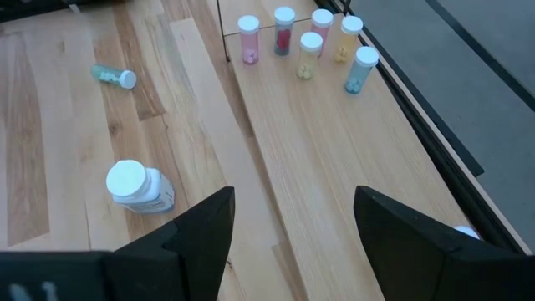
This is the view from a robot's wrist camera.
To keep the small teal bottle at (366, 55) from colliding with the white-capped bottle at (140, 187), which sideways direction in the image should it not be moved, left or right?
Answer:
Left.
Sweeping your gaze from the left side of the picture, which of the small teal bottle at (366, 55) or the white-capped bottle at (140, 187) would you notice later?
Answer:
The small teal bottle.
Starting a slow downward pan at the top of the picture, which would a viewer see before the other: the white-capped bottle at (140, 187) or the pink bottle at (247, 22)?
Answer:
The pink bottle.
